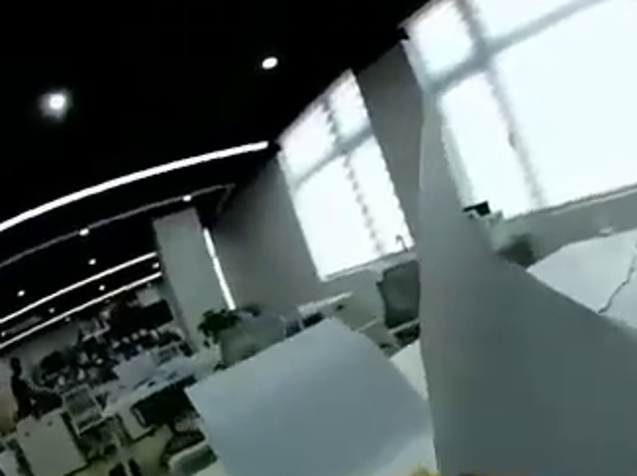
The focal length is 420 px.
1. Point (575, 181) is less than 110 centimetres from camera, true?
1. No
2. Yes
1
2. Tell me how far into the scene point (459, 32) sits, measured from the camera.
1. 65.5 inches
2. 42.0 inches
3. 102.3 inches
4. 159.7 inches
3
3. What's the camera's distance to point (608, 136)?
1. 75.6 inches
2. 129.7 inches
1
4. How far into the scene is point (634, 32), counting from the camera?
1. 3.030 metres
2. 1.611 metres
2
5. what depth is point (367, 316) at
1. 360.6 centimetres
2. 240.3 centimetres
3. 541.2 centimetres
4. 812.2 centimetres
1
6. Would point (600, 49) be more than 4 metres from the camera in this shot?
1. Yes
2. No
2
